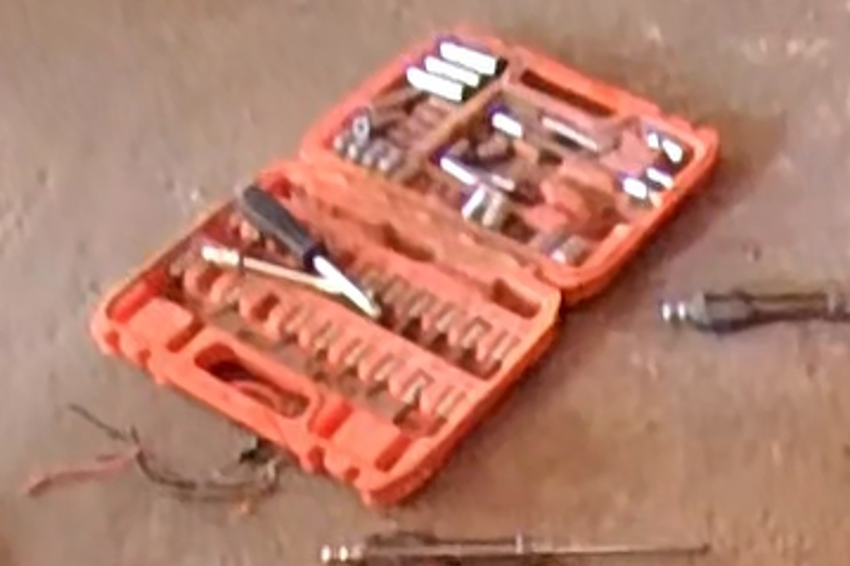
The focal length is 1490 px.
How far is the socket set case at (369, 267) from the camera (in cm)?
96.9
